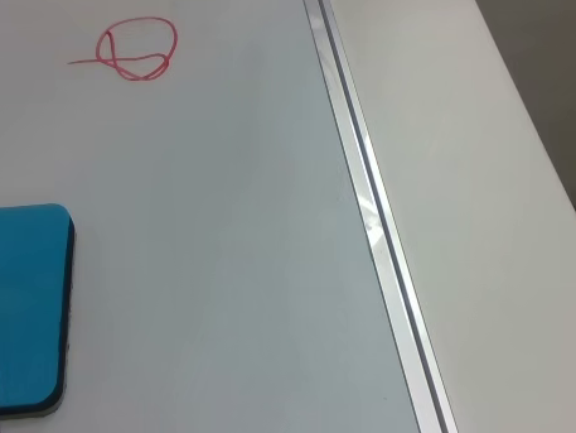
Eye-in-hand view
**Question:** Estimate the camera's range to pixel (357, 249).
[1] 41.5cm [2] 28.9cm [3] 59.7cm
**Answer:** [1]

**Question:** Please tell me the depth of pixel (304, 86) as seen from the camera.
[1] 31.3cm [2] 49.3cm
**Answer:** [2]

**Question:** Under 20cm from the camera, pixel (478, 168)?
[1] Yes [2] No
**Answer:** [2]

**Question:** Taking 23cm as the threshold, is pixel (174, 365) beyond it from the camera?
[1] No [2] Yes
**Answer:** [2]

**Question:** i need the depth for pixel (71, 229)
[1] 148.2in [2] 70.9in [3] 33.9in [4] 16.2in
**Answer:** [4]

